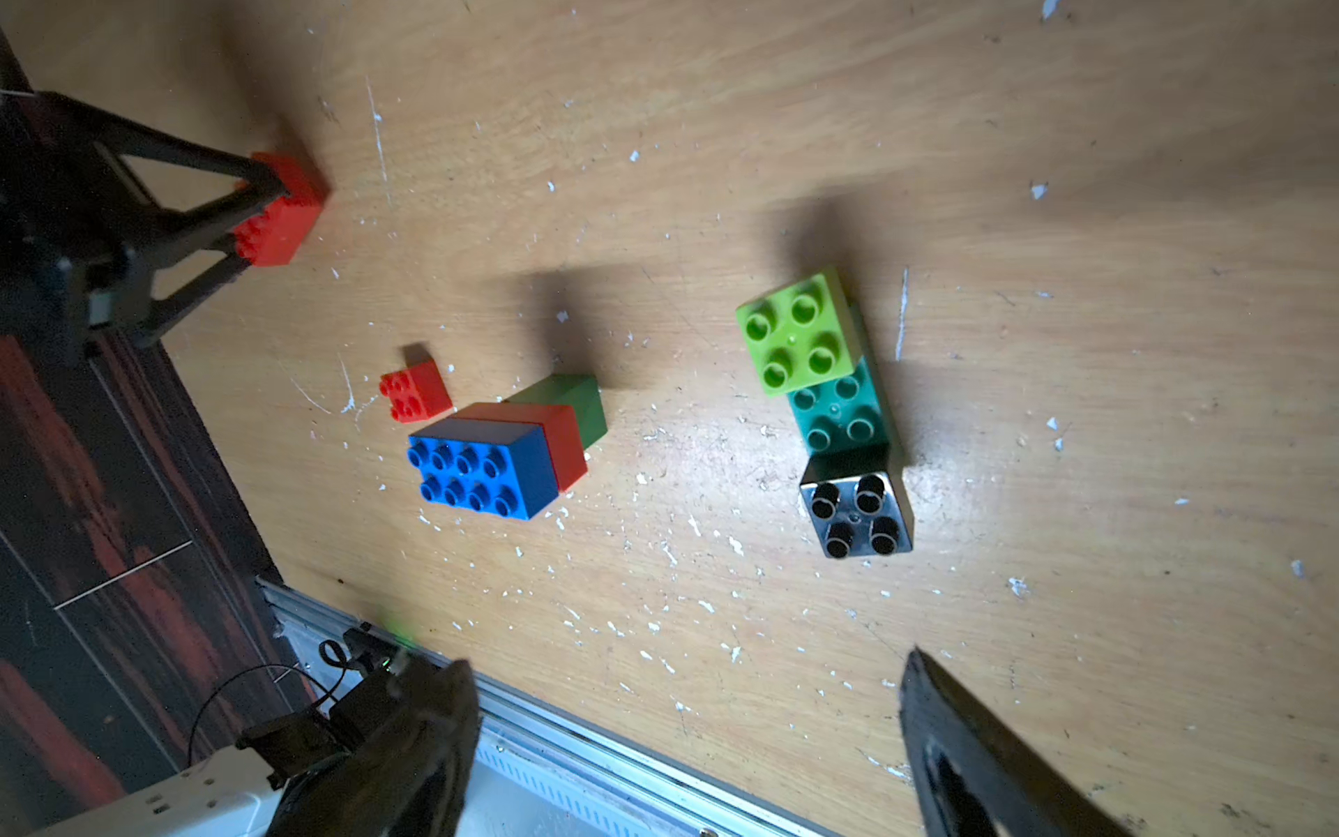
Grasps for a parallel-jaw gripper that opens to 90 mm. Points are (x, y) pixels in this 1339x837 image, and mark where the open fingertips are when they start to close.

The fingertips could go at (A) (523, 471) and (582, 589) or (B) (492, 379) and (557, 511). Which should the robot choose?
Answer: B

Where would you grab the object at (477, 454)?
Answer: [[486, 359], [542, 523]]

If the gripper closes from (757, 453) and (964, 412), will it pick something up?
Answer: Yes

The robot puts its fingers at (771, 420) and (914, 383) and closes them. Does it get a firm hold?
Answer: Yes

